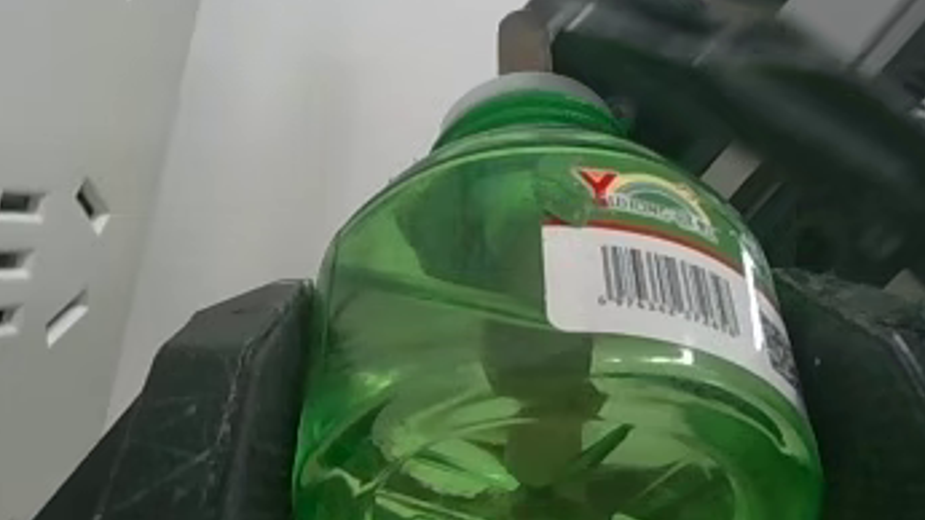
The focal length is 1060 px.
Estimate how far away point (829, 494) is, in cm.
8.2
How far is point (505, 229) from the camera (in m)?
0.087
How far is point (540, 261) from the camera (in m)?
0.082
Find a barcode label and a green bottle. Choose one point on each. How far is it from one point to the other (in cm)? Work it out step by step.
Barcode label: at (609, 280), depth ~ 8.1 cm
Green bottle: at (556, 446), depth ~ 8.0 cm
Gap in the image plane ~ 1.3 cm
Depth gap = 8.1 - 8.0 = 0.1 cm
Distance = sqrt(gap in the image plane**2 + depth gap**2) = sqrt(1.3**2 + 0.1**2) = 1.3 cm
